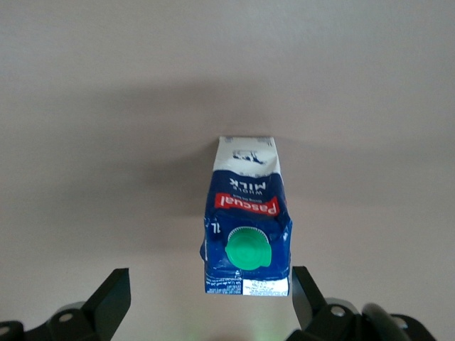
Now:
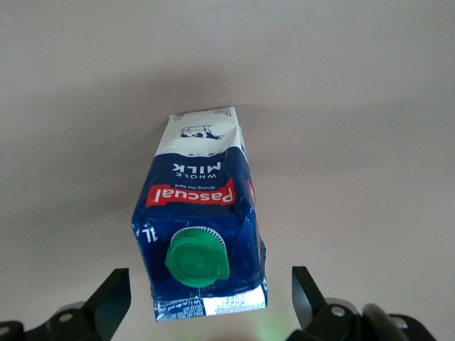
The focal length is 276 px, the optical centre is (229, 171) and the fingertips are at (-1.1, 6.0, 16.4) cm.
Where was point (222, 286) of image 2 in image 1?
[260, 273]
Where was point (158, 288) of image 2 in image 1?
[214, 267]
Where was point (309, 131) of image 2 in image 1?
[333, 166]
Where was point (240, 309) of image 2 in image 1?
[269, 293]
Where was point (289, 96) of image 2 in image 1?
[321, 135]
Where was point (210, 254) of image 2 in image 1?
[259, 247]
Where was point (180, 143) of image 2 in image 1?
[233, 163]
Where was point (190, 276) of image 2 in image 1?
[241, 260]
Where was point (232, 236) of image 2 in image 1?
[274, 238]
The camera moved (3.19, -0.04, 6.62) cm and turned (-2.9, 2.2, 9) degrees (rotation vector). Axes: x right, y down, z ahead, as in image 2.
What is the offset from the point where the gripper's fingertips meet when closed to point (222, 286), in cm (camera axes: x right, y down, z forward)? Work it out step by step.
In image 1: (260, 273)
Lens distortion: small
Without the rotation = (260, 273) rotated by (2.9, -2.2, -9) degrees = (263, 252)
Disparity in x = 263 - 222 = 41 px
Pixels from centre = 263 - 229 = 34 px
Depth = (focal length * move right - pixels from centre * move ahead) / disparity = (276 * 3.19 - 34 * 6.62) / 41 = (880.44 - 225.08) / 41 = 655.36 / 41 = 16.0 cm
Right of the camera = (x - centre x) * depth / focal length = (222 - 229) * 16.0 / 276 = -0.4 cm
Down from the camera = (y - centre y) * depth / focal length = (286 - 171) * 16.0 / 276 = 6.7 cm
From the fingertips = (right, down, depth) - fingertips = (-0.4, 6.7, 16.0) - (-1.1, 6.0, 16.4) = (0.7, 0.7, -0.4) cm
Would closing now pinch that exact spot? yes
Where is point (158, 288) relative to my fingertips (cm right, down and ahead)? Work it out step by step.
In image 1: (214, 267)
Lens distortion: small
Without the rotation = (214, 267) rotated by (2.9, -2.2, -9) degrees = (218, 254)
Disparity in x = 218 - 158 = 60 px
Pixels from centre = 218 - 229 = -11 px
Depth = (focal length * move right - pixels from centre * move ahead) / disparity = (276 * 3.19 - (-11) * 6.62) / 60 = (880.44 - (-72.82)) / 60 = 953.26 / 60 = 15.9 cm
Right of the camera = (x - centre x) * depth / focal length = (158 - 229) * 15.9 / 276 = -4.1 cm
Down from the camera = (y - centre y) * depth / focal length = (288 - 171) * 15.9 / 276 = 6.7 cm
From the fingertips = (right, down, depth) - fingertips = (-4.1, 6.7, 15.9) - (-1.1, 6.0, 16.4) = (-3.0, 0.7, -0.5) cm
Would closing now pinch that exact spot? maybe
